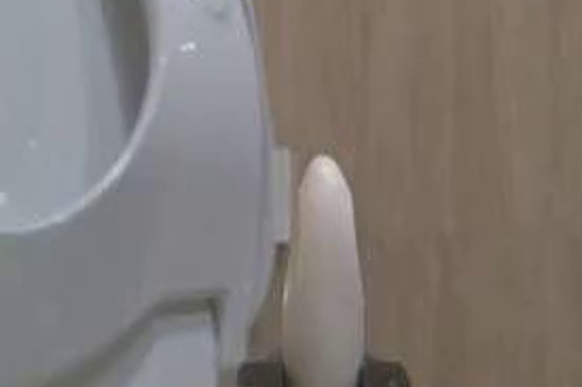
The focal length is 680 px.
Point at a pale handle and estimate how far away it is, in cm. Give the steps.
Pixel: (322, 305)
Endpoints: (282, 307), (365, 307)
Apparent size = 365 - 282 = 83 px
Real size ≈ 2.4 cm
Distance = focal length * real size / apparent size = 680 * 2.4 / 83 = 19.7 cm
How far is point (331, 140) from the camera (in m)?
0.835
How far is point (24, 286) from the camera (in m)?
0.356
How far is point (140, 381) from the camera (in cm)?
42.9
